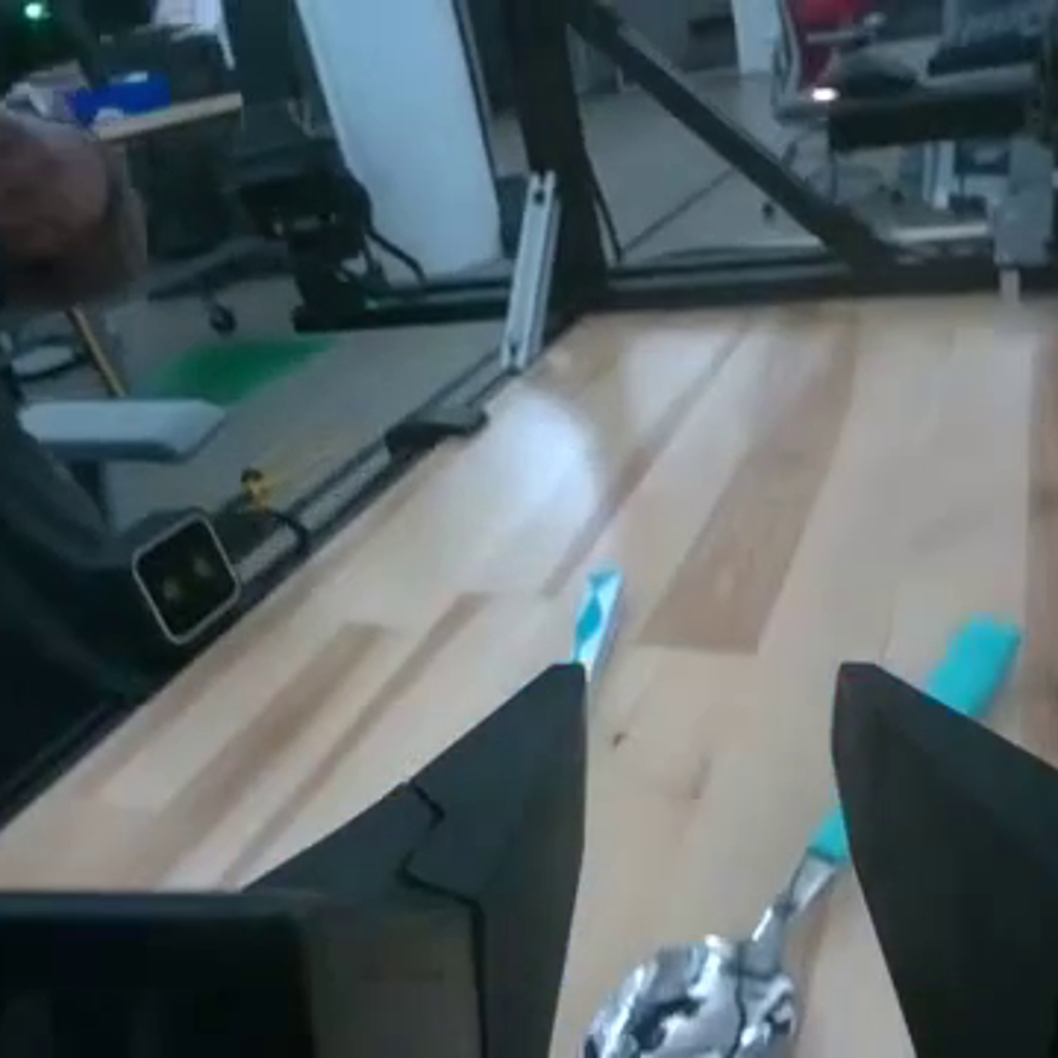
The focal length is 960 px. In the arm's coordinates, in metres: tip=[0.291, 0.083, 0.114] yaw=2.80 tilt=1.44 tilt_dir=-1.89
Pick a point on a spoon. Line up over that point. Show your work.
Spoon: pixel (689, 997)
Where the gripper would land: below the picture
Error right in the picture ~ -0.010 m
Error up in the picture ~ 0.047 m
Picture right, in the arm's axes = (cos(yaw), sin(yaw)) = (cos(2.80), sin(2.80)) = (-0.942, 0.335)
Picture up, in the arm's axes = (-sin(yaw), cos(yaw)) = (-0.335, -0.942)
Move = error right * picture right + error up * picture up = -0.010 * (-0.942, 0.335) + 0.047 * (-0.335, -0.942) = (-0.006, -0.048) m
New position = tip + move = (0.291, 0.083) + (-0.006, -0.048) = (0.285, 0.035) m
Distance to move = sqrt((-0.006)**2 + (-0.048)**2) = 0.048 m
Lined up before moving (within 0.02 m)? 0.048 >= 0.02, so no
